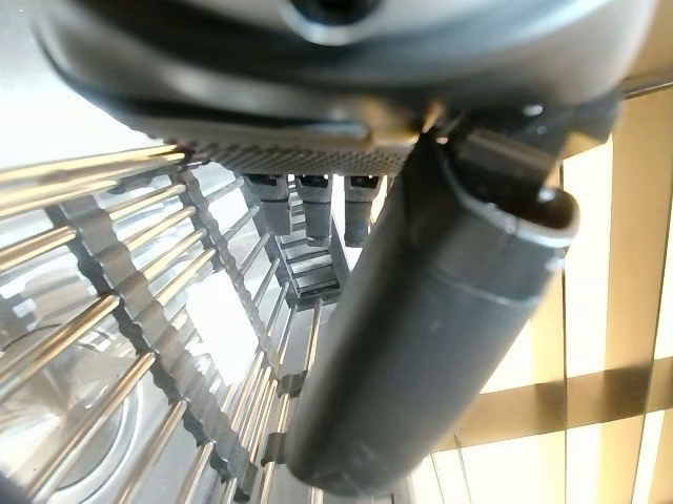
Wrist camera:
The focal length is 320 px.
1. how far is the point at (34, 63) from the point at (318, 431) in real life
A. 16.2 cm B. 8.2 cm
A
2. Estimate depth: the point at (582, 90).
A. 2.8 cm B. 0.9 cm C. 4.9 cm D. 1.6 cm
C
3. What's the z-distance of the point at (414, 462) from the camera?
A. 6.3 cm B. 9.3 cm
A
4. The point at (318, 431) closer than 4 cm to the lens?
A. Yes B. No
B
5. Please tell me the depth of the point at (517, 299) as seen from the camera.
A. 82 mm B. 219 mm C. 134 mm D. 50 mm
D
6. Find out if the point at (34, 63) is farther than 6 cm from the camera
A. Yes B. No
A
